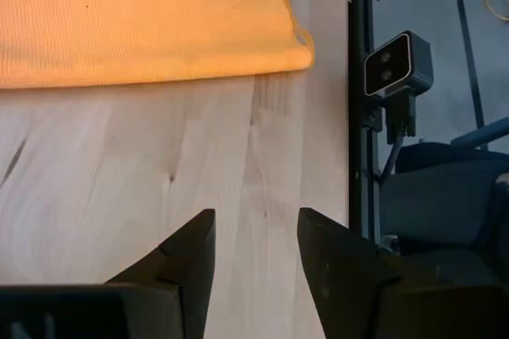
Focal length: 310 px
How far back from the lens is the orange towel near (3, 43)? Answer: About 18.1 centimetres.
Give the vertical distance between the gripper's pointing direction and the orange towel near (3, 43) in the hand-mounted camera view. Answer: Up 6.6 centimetres.
The gripper must shift which way to line up with the orange towel near (3, 43), left or right? Answer: Left.
